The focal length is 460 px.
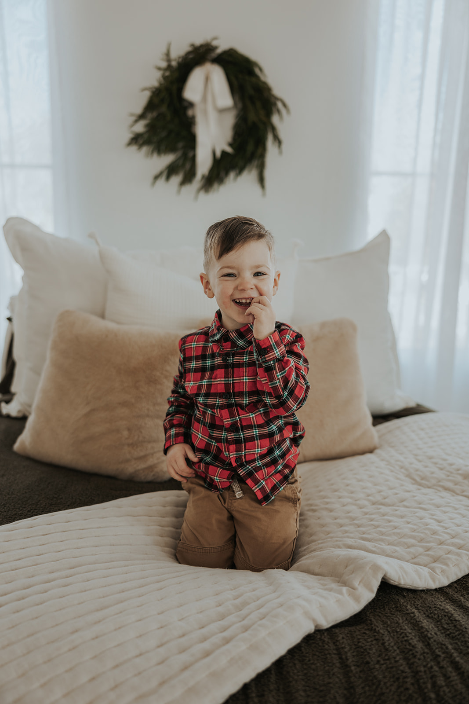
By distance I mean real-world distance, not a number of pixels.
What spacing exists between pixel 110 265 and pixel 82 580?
0.82m

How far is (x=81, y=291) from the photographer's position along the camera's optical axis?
1.34 meters

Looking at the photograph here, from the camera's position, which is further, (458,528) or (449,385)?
(449,385)

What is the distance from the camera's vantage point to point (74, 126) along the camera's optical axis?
72.4 inches

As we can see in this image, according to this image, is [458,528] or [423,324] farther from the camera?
[423,324]

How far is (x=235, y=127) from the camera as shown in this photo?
1839mm

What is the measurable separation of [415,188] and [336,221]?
38 cm

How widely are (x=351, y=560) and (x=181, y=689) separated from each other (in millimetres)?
317

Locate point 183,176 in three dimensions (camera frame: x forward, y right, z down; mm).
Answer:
(1881, -209, -720)

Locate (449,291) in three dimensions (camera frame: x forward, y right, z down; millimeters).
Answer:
(2068, 972, -273)

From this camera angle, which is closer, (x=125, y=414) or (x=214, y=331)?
(x=214, y=331)

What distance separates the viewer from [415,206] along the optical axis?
2037 mm

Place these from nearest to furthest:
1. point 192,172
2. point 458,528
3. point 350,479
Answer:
point 458,528 < point 350,479 < point 192,172

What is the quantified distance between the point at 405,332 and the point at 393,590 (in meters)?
1.62

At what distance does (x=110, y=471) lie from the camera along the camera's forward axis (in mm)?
1080

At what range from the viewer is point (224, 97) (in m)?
1.75

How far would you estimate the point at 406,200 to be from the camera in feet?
6.68

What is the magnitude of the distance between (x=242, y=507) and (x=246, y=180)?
147 cm

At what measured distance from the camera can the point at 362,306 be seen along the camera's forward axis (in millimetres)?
1434

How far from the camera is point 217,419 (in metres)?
0.88

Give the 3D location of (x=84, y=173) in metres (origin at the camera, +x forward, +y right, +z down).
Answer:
(1.87, -0.61, -0.73)

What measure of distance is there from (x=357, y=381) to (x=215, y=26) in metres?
1.52

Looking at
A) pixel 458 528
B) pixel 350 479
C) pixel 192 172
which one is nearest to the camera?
pixel 458 528
